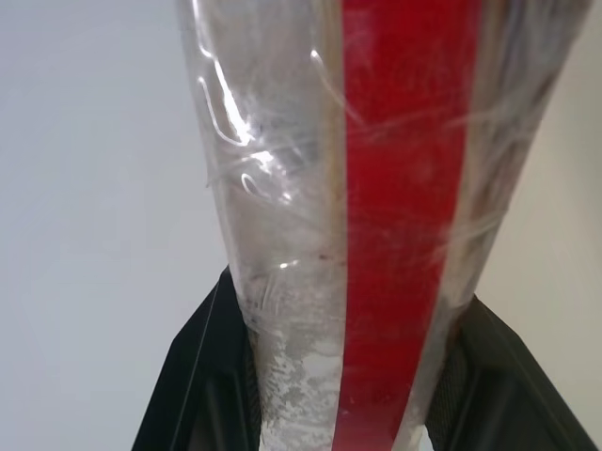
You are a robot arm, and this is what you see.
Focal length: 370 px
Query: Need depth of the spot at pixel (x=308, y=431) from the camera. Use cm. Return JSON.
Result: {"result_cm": 7.4}
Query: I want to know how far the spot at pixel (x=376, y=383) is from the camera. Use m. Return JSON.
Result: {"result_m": 0.066}
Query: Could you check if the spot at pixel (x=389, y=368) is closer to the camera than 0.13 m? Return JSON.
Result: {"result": true}
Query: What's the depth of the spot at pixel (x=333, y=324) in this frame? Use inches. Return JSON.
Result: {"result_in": 2.5}
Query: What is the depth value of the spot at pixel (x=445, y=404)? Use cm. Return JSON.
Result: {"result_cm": 6.7}
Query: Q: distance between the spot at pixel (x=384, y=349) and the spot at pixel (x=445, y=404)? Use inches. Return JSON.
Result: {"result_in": 0.7}
